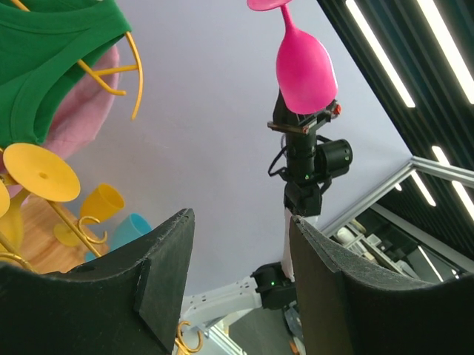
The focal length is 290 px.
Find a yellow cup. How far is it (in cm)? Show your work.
Location: (106, 201)
Edges: (92, 216), (117, 190)
Span in pixels = √((117 − 92)² + (216 − 190)²) = 36 px
Actual span ≈ 8.8 cm
Distance from the camera = focal length × actual span / span in pixels = 290 × 8.8 / 36 = 70.9 cm
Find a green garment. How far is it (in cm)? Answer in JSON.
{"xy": [43, 41], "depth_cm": 34.6}
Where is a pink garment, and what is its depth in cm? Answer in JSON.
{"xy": [83, 111], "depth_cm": 40.7}
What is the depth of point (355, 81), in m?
0.869
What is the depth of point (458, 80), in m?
2.095
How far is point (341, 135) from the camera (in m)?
0.911
